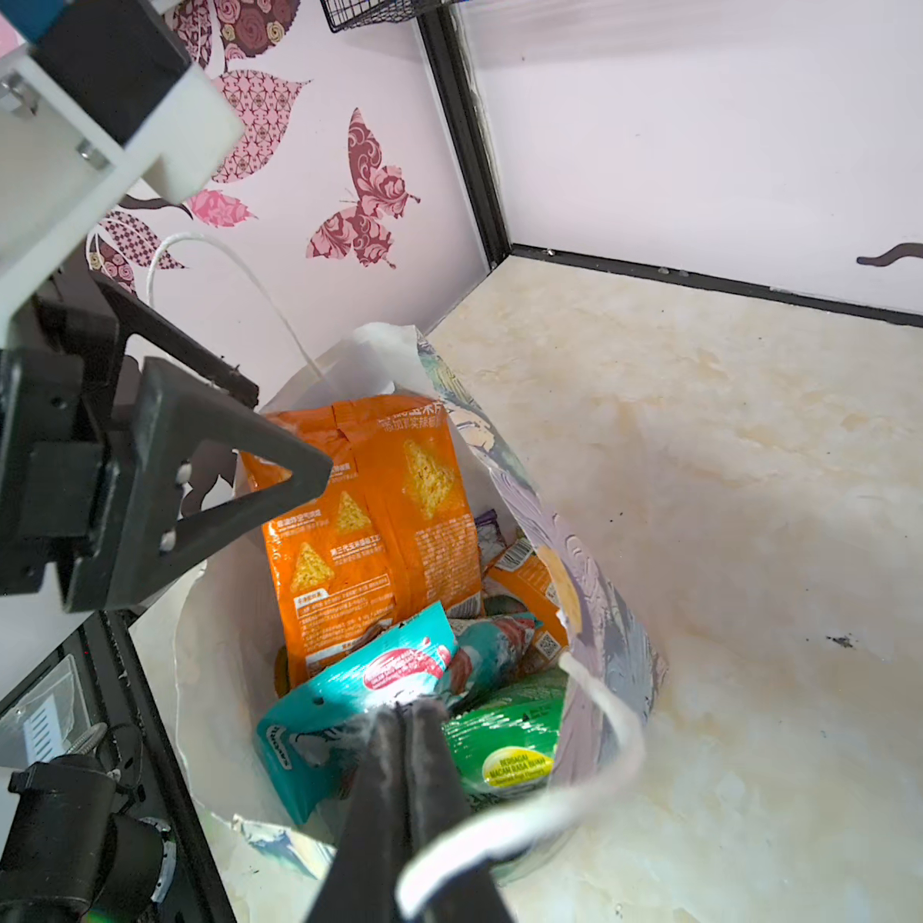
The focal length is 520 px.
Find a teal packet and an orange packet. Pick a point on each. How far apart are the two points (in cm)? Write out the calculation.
Teal packet: at (315, 725), depth ≈ 24.4 cm
Orange packet: at (372, 552), depth ≈ 25.2 cm
Gap across the image ≈ 7.9 cm
Depth gap = 25.2 − 24.4 = 0.8 cm
Total distance = √(gap across the image² + depth gap²) = √(7.9² + 0.8²) = 7.9 cm
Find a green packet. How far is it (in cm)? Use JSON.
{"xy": [505, 735], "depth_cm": 22.4}
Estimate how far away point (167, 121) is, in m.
0.142
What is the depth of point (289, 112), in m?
0.590
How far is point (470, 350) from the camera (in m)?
0.684
